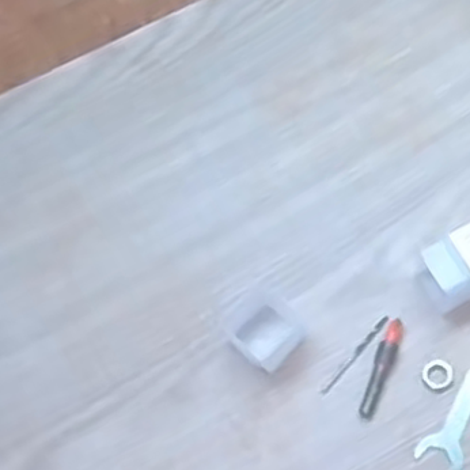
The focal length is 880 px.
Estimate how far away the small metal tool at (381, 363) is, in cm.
51.4
